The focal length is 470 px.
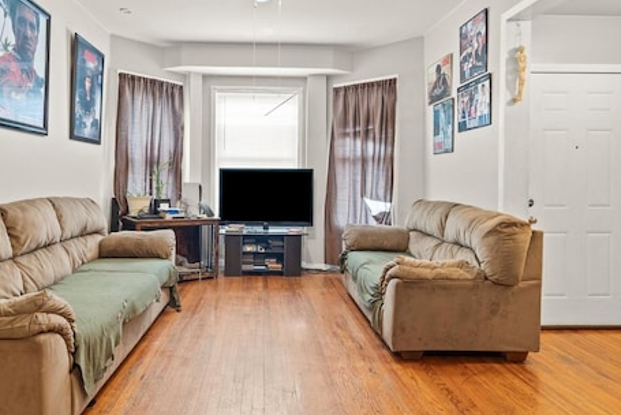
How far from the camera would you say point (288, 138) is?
6.05 m

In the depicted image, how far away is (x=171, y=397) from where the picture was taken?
8.18 ft

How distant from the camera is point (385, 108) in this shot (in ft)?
18.4

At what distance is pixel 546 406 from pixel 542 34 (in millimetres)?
2870

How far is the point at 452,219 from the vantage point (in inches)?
153

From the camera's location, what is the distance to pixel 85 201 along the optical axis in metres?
3.89

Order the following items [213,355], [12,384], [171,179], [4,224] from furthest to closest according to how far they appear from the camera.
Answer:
[171,179] → [213,355] → [4,224] → [12,384]

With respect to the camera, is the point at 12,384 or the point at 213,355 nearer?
the point at 12,384

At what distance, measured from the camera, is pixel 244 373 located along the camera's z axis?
112 inches

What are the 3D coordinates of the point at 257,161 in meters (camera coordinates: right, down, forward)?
(-0.70, -0.60, 6.03)

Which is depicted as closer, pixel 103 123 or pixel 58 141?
pixel 58 141

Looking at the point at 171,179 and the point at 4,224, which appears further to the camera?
the point at 171,179

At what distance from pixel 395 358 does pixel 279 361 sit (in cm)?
78

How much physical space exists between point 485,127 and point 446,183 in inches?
38.8

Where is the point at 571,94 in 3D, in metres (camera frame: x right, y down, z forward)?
(2.11, -0.93, 4.02)

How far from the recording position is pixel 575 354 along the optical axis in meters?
3.50

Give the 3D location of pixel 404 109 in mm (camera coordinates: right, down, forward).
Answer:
(1085, -1148, 5536)

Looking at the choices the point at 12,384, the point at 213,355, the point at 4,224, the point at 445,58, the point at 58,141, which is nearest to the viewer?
the point at 12,384

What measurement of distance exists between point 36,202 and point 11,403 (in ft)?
5.43

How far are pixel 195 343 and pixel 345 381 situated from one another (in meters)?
1.12

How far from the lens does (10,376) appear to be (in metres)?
1.79

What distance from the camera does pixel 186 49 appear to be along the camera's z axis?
5.34 m

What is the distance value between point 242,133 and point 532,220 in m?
3.75
